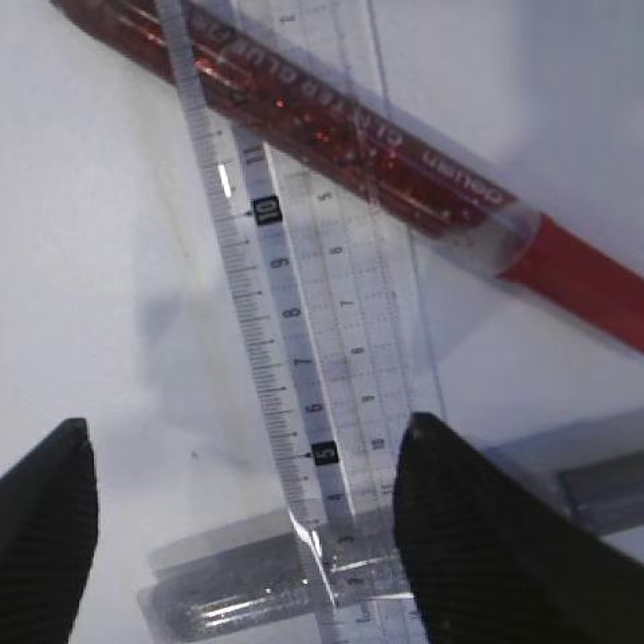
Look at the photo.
Q: Report the depth value at the ruler at (307,337). I need it in mm. A rough figure will do.
A: 126
Q: Horizontal and vertical move so the jaws point at the ruler at (307,337)? I need it in mm. A rough figure will do. Positive means right and down.
A: 13, -14
